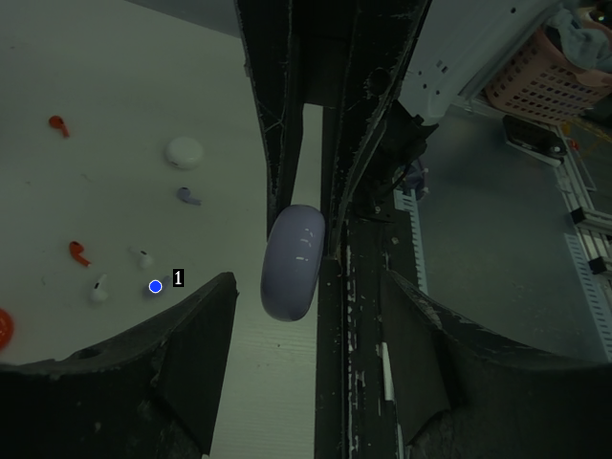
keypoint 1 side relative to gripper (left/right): Left
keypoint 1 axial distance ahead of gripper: 14 cm
